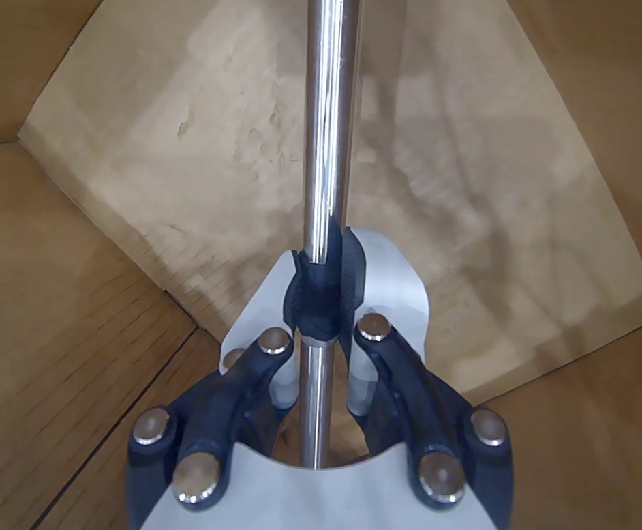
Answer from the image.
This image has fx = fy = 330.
i need the depth for the surface at (331, 93)
(Unit: inches) A rough figure will do. Digits only. 4
the depth at the surface at (221, 20)? (Unit: inches) A rough figure will do. Digits only. 5
depth from camera for the surface at (219, 25)
(Unit: inches) A rough figure will do. Digits only. 5
closest to cam between the surface at (514, 139) and the surface at (98, 122)? surface at (514, 139)
Depth estimate for the surface at (379, 120), please. (Unit: inches) A rough figure will do. Digits only. 6
How far from the camera would you say the surface at (175, 129) is? (Unit: inches) A rough figure will do. Digits only. 6
